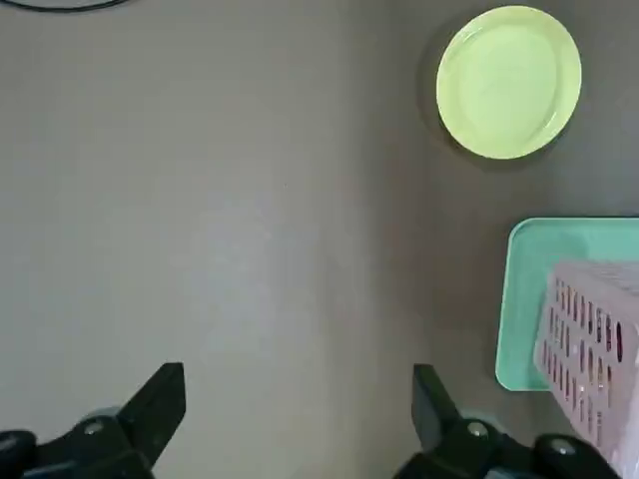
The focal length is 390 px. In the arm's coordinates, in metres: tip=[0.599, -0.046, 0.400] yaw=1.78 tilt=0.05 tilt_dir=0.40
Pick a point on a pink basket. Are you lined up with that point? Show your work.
Pink basket: pixel (586, 348)
Going straight down, the gripper lands at: (317, 231)
Gap right in the image: about 0.288 m
Gap up in the image: about -0.104 m
Image right, in the arm's axes = (cos(yaw), sin(yaw)) = (cos(1.78), sin(1.78)) = (-0.208, 0.978)
Image up, in the arm's axes = (-sin(yaw), cos(yaw)) = (-0.978, -0.208)
Move = gap right * image right + gap up * image up = 0.288 * (-0.208, 0.978) + (-0.104) * (-0.978, -0.208) = (0.042, 0.303) m
New position = tip + move = (0.599, -0.046) + (0.042, 0.303) = (0.641, 0.257) m
Distance to move = sqrt(0.042^2 + 0.303^2) = 0.306 m
Lined up (within 0.02 m)? 0.306 >= 0.02, so no
